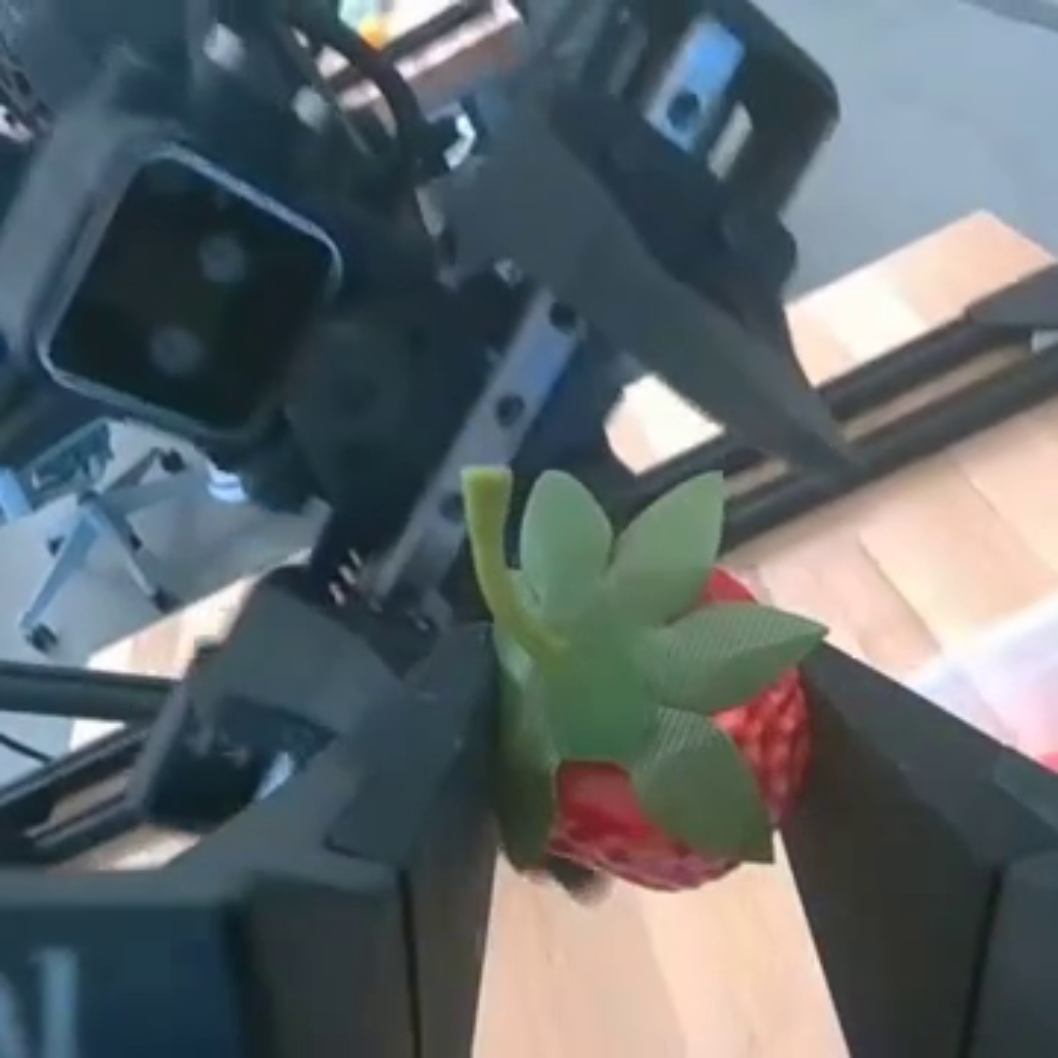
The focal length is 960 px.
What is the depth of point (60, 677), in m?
0.51
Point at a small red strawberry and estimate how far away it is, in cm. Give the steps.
Pixel: (653, 703)
Edges: (504, 680), (800, 680)
Apparent span = 800 - 504 = 296 px
Physical span ~ 2.8 cm
Distance from the camera = focal length * physical span / apparent span = 960 * 2.8 / 296 = 9.1 cm
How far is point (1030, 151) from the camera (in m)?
2.07
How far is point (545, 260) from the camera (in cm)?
15.7
